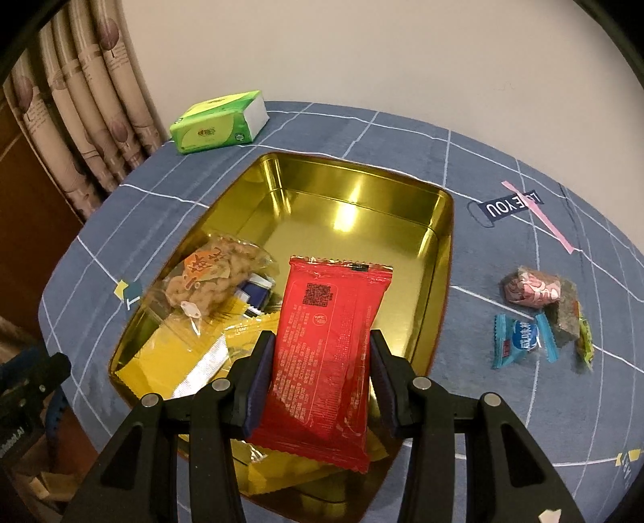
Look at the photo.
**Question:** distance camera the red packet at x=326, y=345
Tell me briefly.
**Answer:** Around 10.9 cm.

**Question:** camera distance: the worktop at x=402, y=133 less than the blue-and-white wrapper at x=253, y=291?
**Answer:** No.

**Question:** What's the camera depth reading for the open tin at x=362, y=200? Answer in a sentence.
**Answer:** I'd estimate 22.1 cm.

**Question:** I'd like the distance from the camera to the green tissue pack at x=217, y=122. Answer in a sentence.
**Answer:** It's roughly 28.0 cm from the lens.

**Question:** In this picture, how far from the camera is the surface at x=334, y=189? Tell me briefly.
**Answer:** About 22.3 cm from the camera.

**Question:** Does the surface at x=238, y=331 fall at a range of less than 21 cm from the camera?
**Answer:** Yes.

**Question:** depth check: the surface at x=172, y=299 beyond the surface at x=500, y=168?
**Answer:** No.

